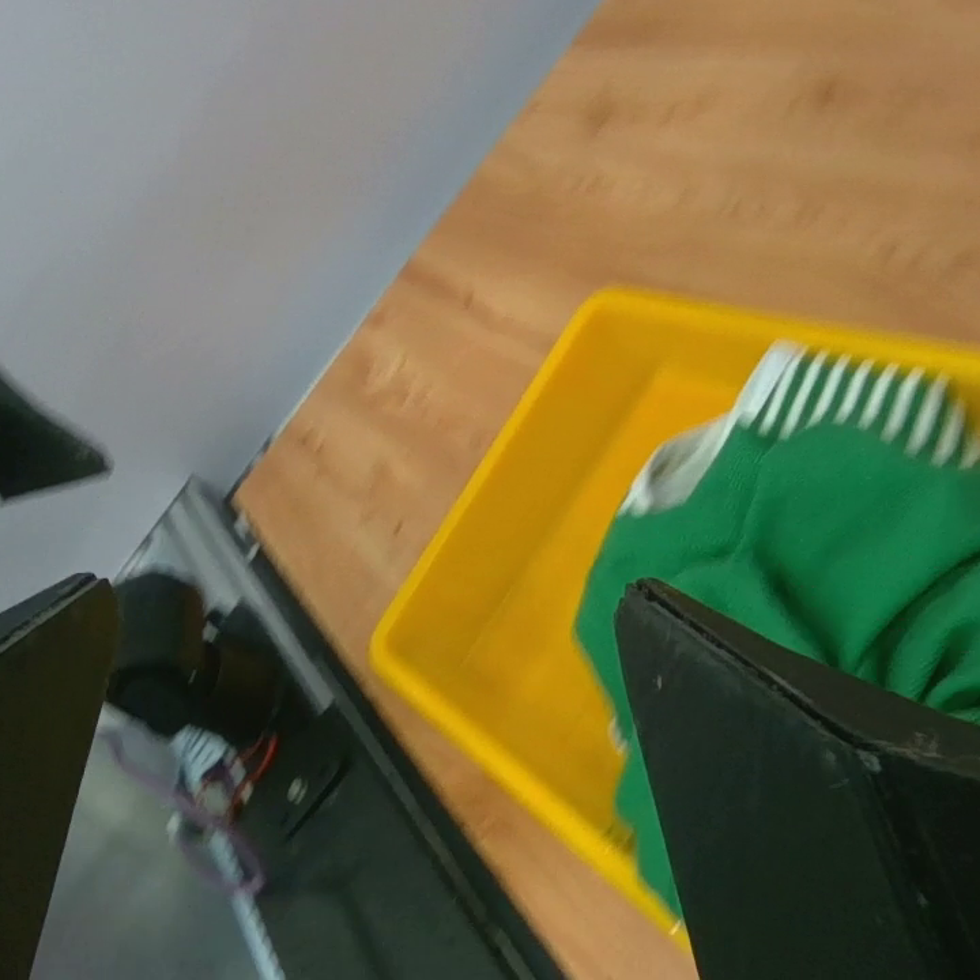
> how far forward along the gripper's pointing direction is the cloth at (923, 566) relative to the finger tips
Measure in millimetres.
76
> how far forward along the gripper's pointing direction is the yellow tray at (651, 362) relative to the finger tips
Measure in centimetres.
29.7
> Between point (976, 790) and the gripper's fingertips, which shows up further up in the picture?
the gripper's fingertips
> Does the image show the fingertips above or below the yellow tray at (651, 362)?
below
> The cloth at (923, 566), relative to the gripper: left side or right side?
right
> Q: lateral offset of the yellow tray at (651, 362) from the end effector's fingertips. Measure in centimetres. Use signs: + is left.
-16.6
